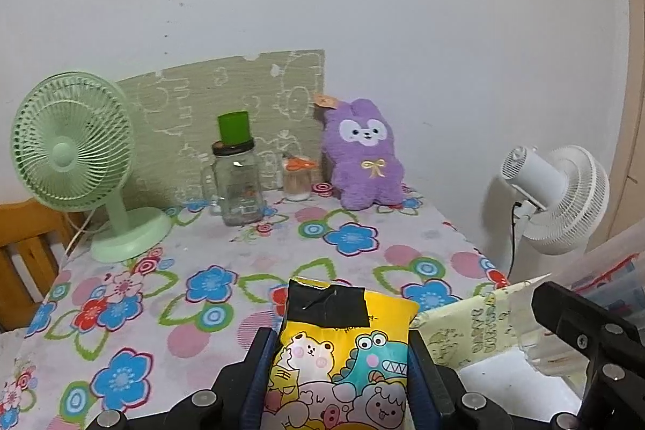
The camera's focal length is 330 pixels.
[request] Between the green desk fan and the image centre, which has the smaller pixel x-coordinate, the object or the centre?
1: the object 2: the centre
[reply] 1
[request] Which direction would be a mistaken instruction for sliding from the green desk fan over to the small orange-lidded bottle @ (298, 180) in this image, right or left?
1: left 2: right
[reply] 1
[request] Consider two claims. First: the yellow cartoon-animal pouch is farther from the lens than the green desk fan. Second: the green desk fan is farther from the lens than the yellow cartoon-animal pouch. Which one is correct, the first claim or the second claim?
1: the second claim 2: the first claim
[reply] 1
